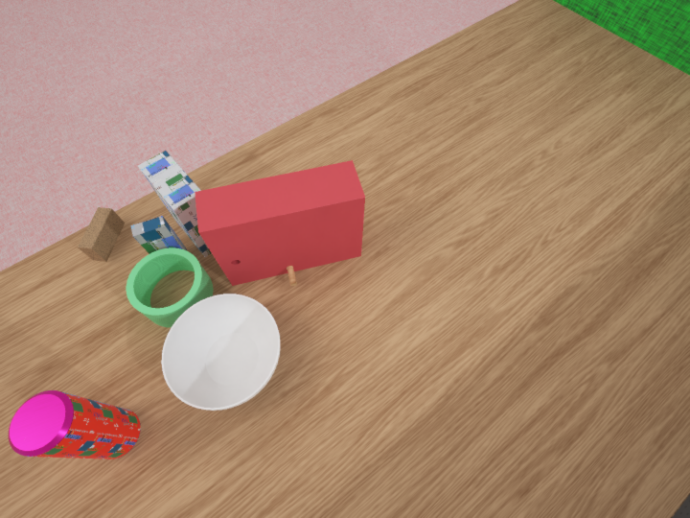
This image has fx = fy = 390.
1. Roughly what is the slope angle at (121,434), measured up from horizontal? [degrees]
90 deg
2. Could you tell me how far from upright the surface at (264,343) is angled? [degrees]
51 deg
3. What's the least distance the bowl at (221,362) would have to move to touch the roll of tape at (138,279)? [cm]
1.0cm
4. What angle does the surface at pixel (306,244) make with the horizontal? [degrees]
90 deg
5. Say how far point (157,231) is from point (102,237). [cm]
11.5cm
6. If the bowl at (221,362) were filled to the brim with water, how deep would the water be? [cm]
4.8cm
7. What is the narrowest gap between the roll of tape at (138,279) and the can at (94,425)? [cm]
10.4cm
